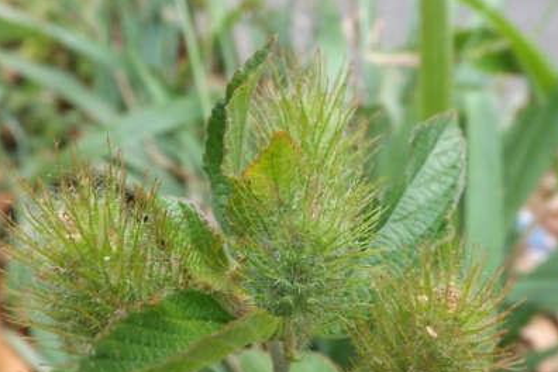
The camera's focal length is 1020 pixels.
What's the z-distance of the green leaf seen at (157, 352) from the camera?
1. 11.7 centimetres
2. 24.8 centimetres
1. 11.7 centimetres

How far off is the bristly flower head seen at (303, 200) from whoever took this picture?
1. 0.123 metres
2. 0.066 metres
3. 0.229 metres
1. 0.123 metres

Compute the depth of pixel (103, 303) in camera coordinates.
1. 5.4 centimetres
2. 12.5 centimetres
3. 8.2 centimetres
2. 12.5 centimetres

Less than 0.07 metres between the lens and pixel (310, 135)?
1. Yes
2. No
2. No

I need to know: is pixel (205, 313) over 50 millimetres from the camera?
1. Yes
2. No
1. Yes

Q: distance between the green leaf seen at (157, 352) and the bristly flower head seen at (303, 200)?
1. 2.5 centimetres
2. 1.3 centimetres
1. 2.5 centimetres

